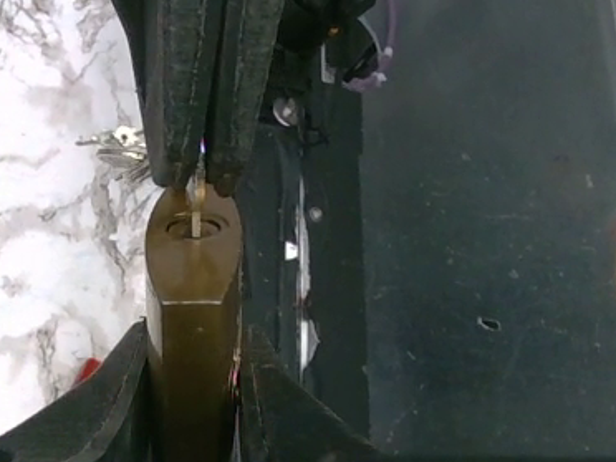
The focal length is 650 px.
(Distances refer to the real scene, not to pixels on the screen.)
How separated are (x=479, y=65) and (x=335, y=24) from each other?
0.254m

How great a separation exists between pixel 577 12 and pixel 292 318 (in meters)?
0.582

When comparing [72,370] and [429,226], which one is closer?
[72,370]

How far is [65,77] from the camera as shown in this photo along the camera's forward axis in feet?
1.667

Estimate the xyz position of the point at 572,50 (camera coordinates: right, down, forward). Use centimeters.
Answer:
(31.3, -21.5, 82.6)

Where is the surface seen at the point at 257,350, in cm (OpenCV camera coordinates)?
(-1.0, 2.3, 12.3)

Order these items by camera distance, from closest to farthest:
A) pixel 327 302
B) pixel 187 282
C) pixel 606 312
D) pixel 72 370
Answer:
1. pixel 187 282
2. pixel 72 370
3. pixel 327 302
4. pixel 606 312

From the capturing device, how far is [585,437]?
0.635m

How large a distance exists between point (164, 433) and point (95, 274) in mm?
380

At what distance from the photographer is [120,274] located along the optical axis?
1.563ft

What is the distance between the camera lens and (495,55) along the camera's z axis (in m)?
0.758

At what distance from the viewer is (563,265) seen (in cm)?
69.8

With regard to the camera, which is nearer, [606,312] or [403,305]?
[403,305]

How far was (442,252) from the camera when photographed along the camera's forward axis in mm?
629

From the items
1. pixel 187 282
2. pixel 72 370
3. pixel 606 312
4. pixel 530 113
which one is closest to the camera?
pixel 187 282

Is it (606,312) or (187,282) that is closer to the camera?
(187,282)

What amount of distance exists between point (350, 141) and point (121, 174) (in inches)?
8.78

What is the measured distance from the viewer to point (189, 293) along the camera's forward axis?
0.099 m

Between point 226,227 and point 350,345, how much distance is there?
45.2 centimetres

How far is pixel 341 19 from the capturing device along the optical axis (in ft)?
1.751

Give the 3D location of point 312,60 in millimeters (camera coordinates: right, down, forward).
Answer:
(2, -159, 619)

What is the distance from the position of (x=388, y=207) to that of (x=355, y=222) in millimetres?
42

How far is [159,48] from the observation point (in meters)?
0.090
